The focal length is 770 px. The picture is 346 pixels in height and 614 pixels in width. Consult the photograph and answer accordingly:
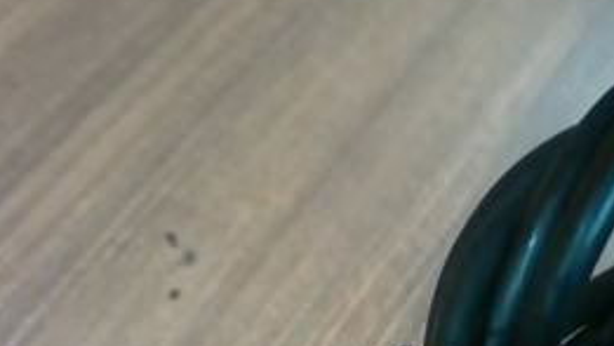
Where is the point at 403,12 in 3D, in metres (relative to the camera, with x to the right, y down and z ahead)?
(0.047, -0.077, 0.366)

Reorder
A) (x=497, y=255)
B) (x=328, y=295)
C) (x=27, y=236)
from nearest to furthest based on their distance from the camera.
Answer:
(x=497, y=255)
(x=328, y=295)
(x=27, y=236)

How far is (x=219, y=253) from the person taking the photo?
1.061ft

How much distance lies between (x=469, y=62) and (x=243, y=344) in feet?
0.52

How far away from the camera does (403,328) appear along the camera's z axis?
305 millimetres

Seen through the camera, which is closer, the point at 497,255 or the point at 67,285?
the point at 497,255

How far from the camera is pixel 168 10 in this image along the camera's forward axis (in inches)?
14.71

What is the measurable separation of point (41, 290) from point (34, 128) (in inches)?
2.81

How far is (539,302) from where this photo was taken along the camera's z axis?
92 millimetres

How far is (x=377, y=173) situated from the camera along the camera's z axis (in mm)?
333

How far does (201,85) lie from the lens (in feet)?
1.17

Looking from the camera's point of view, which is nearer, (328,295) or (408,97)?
(328,295)

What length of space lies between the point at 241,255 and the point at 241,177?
0.03 metres

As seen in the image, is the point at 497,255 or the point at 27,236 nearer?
the point at 497,255

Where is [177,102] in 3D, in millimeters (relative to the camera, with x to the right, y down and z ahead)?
(-54, -31, 354)

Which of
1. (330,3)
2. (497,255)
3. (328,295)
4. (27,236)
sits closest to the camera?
(497,255)

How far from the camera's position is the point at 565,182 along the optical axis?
0.320ft

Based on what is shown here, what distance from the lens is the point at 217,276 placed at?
1.048 ft

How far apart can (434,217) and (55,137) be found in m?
0.16

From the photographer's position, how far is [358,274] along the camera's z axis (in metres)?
0.32

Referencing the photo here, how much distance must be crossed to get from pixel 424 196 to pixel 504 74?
0.07m

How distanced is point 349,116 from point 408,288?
0.08 metres

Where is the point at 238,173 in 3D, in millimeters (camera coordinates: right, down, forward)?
(-27, 0, 338)
